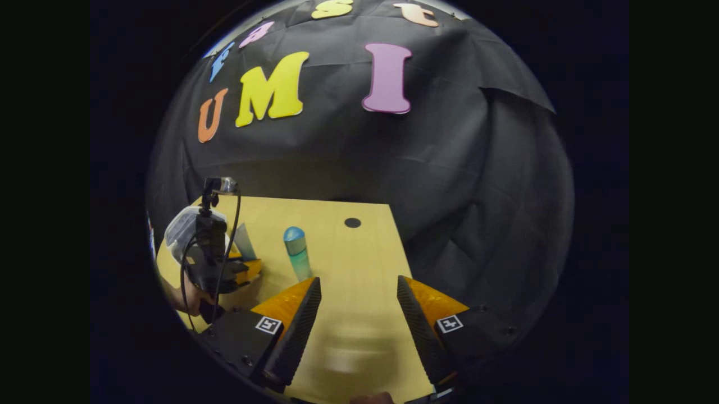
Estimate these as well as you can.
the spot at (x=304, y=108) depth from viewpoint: 21.9 inches.
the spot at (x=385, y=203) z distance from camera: 30.7 inches.
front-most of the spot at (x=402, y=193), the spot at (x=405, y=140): The spot at (x=405, y=140).
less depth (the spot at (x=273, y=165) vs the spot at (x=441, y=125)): The spot at (x=441, y=125).
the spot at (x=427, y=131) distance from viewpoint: 23.6 inches.
